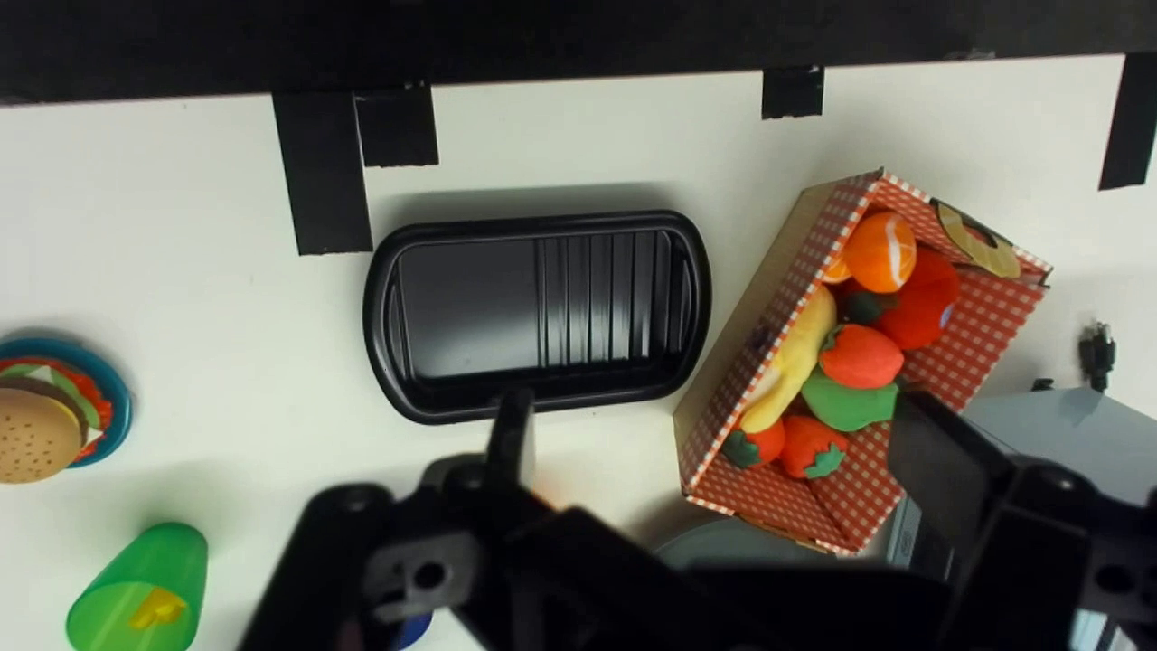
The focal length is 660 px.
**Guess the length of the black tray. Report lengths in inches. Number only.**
10.1

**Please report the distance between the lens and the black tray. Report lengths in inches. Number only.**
20.2

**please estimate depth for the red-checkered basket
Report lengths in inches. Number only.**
20.0

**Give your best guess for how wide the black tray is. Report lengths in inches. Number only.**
5.9

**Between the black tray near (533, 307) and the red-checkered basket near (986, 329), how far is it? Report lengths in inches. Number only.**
13.7

